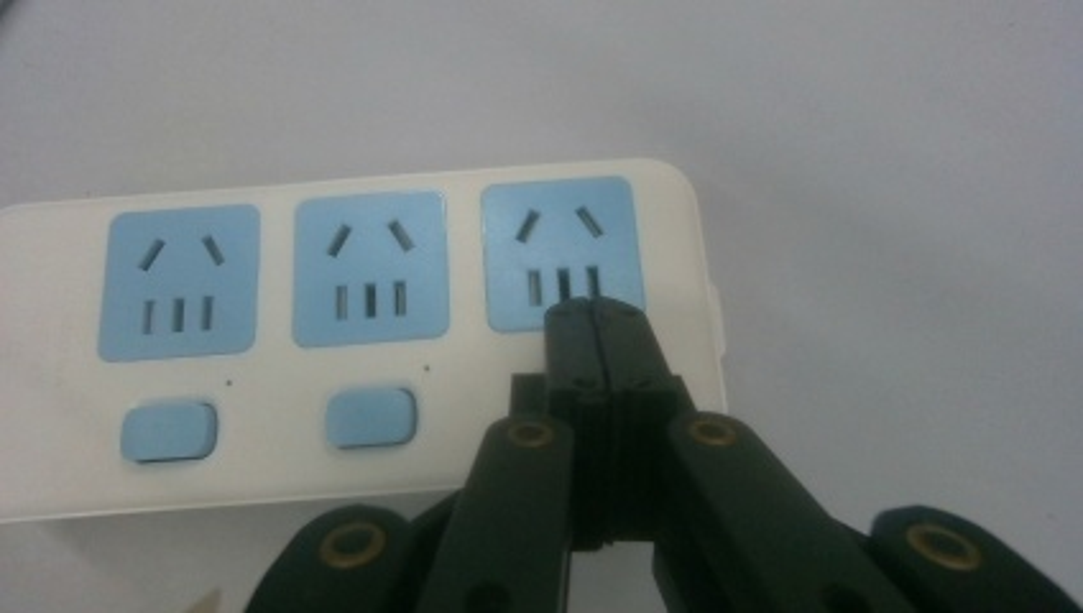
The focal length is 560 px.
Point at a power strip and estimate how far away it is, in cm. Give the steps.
Location: (269, 338)
Edge pixels: (343, 183), (366, 493)
Size in the image = √((366 − 343)² + (493 − 183)²) = 311 px
True size ≈ 6.7 cm
Depth = focal length × true size ÷ size in the image = 560 × 6.7 ÷ 311 = 12.1 cm
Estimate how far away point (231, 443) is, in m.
0.113
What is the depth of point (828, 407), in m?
0.144
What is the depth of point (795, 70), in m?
0.164
